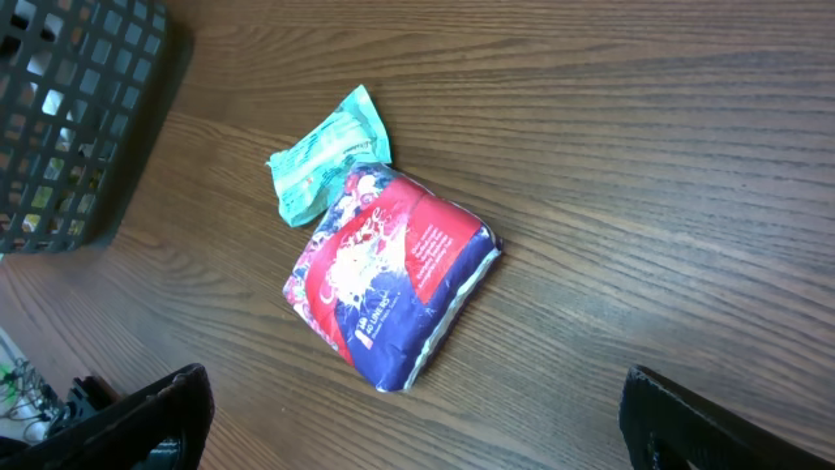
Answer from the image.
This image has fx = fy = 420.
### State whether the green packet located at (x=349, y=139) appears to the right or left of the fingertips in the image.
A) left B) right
A

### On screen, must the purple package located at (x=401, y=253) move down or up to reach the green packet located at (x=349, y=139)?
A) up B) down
A

